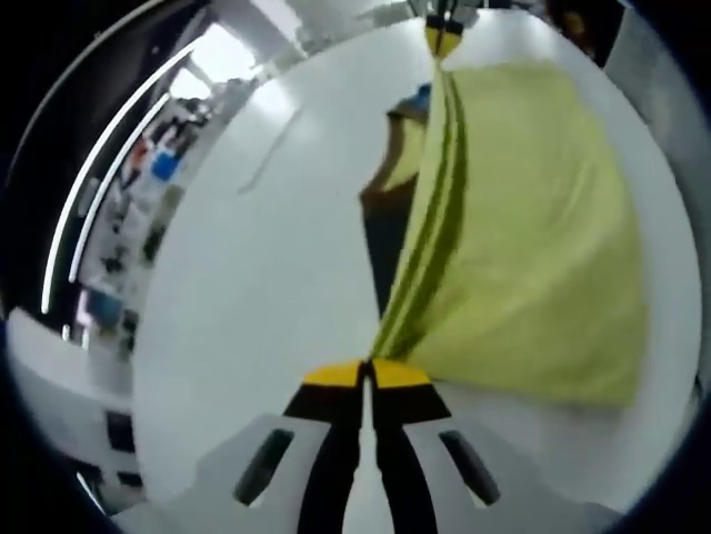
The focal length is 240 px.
checking depth order, point (474, 135) or the yellow garment located at (533, 256) nearer the camera? yellow garment located at (533, 256)
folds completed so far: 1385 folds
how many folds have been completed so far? 1385 folds
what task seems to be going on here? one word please folding
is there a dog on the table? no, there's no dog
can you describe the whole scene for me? two grippers with yellow and black tips are holding a yellow-green piece of cloth over a white table. some darker fabric with a brown edge shows beside it. a cluttered room with bright lights is visible off to the left.
camera distance: point (498, 256) less than point (289, 329)? yes
